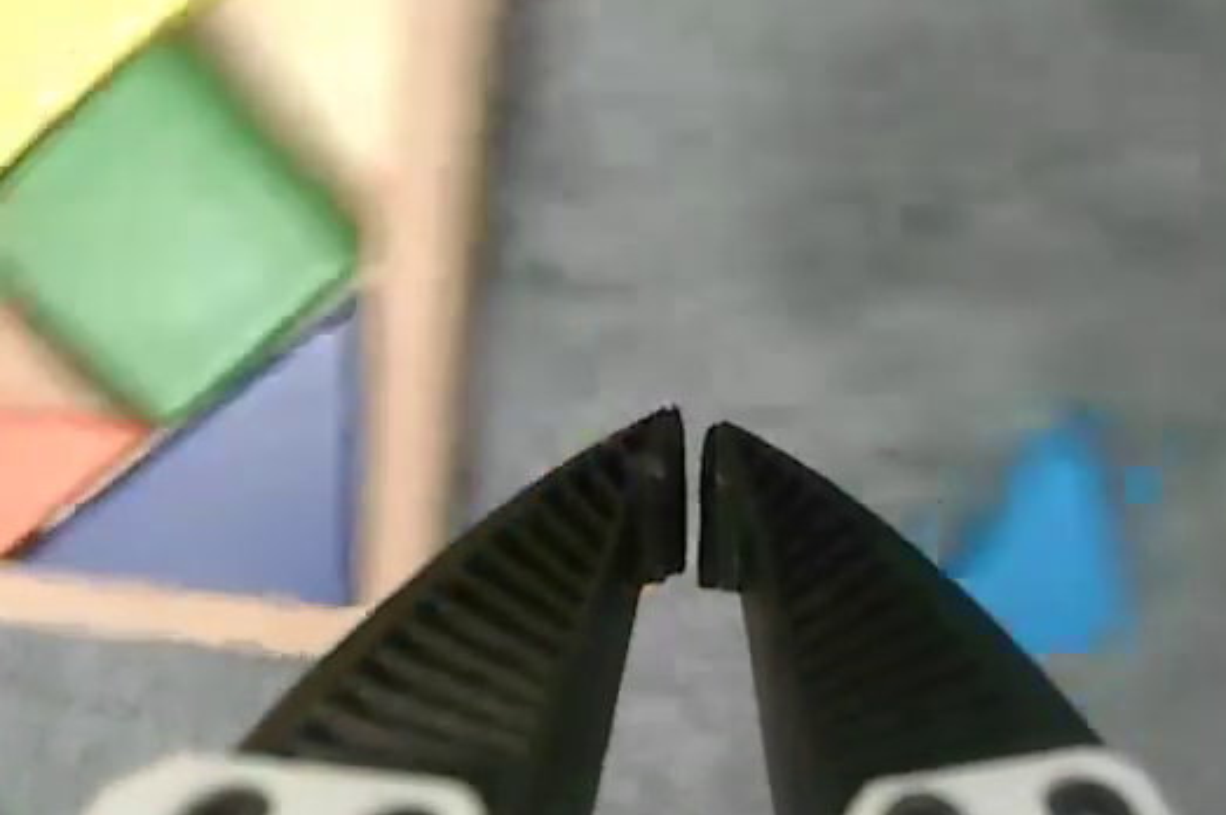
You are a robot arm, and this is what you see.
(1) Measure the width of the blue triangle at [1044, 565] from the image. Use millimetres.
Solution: 24
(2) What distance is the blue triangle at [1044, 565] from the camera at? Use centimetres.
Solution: 15.6
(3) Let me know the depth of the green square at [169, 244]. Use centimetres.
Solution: 13.8
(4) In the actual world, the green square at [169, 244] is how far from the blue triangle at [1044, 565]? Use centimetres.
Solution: 12.8
